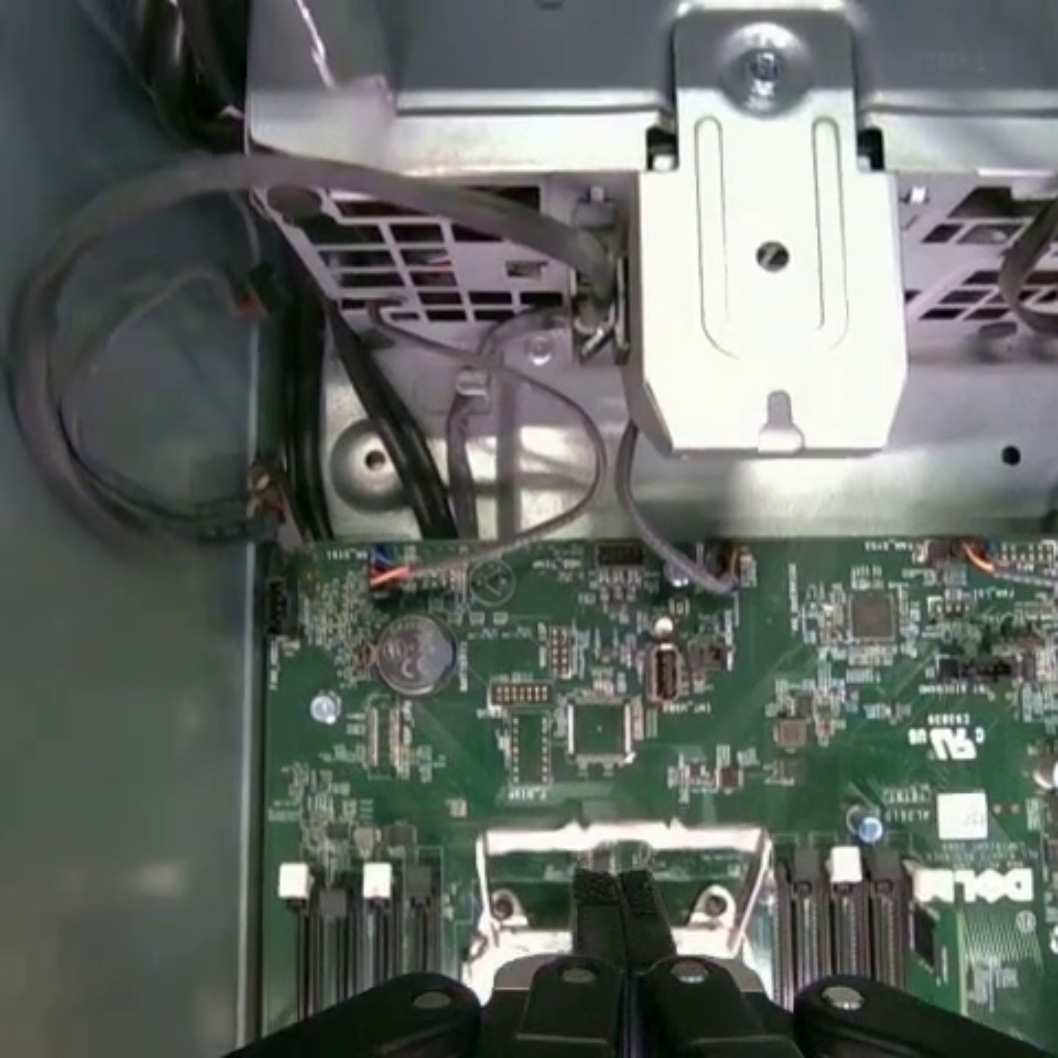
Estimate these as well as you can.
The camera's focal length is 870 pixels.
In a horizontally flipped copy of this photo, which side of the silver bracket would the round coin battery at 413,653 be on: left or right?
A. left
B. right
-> B
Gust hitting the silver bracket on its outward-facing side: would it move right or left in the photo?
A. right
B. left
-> B
